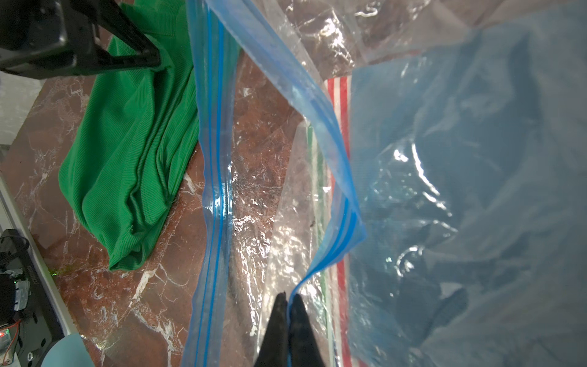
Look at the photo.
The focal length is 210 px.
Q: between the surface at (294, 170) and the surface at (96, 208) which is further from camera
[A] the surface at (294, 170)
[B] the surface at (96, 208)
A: B
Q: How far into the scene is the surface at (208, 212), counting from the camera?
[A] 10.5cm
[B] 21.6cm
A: B
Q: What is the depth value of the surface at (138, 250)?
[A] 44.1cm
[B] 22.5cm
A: B
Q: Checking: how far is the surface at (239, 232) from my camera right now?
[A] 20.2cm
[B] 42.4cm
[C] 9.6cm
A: A
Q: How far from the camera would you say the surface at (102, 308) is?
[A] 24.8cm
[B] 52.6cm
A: A
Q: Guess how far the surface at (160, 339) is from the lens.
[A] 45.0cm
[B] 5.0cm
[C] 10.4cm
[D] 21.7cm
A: D
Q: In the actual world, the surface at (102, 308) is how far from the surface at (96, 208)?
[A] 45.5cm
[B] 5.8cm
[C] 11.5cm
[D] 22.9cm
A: C
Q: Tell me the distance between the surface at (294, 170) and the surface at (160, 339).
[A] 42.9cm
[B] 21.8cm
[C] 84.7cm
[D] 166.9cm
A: B
